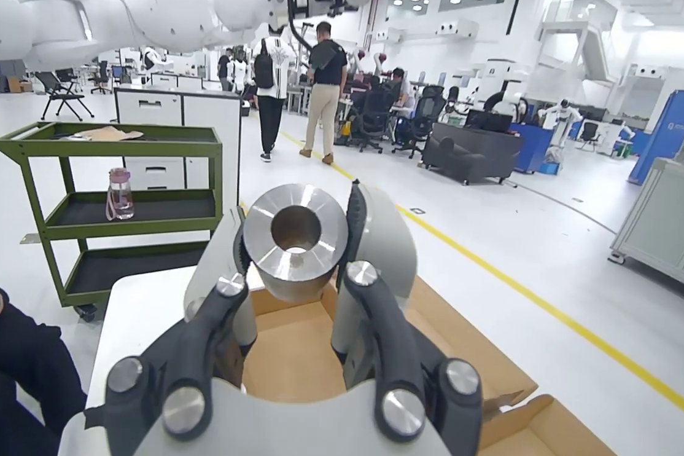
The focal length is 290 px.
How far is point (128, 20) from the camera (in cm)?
45.5
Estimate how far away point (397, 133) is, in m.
4.087
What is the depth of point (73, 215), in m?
1.161
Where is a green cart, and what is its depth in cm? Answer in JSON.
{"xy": [78, 219], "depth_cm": 113.2}
